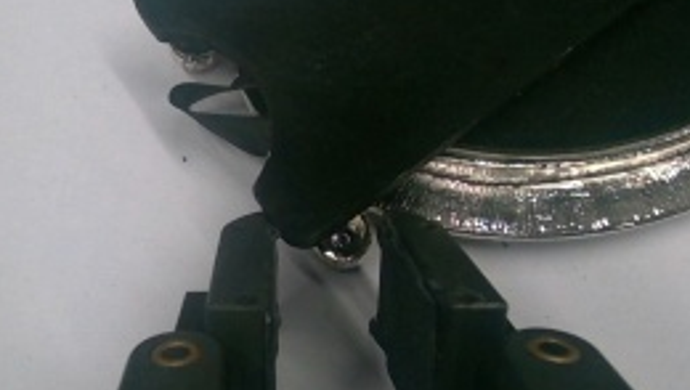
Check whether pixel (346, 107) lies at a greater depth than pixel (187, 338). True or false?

True

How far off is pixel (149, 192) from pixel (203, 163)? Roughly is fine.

13 millimeters

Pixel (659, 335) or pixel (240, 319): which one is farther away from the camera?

Pixel (659, 335)

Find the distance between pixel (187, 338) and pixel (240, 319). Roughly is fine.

7 millimeters

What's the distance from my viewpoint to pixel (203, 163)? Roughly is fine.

124 millimeters

